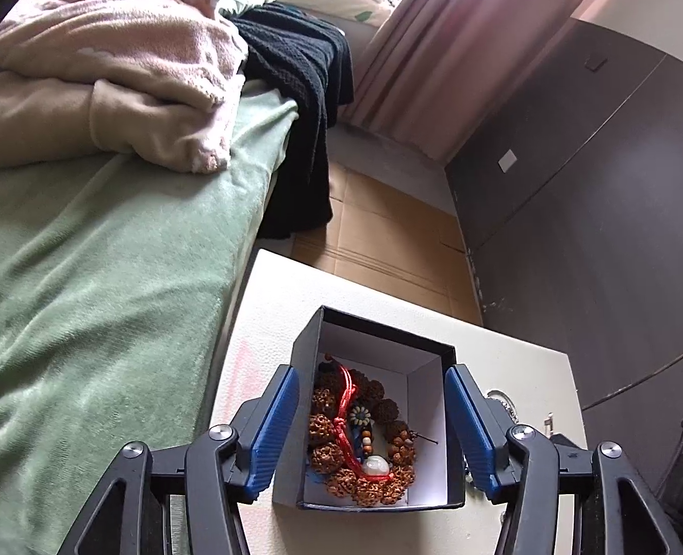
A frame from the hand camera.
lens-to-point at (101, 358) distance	15.9 cm.
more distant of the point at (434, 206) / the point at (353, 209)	The point at (434, 206).
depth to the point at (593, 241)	66.3 cm.
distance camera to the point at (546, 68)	95.9 cm.
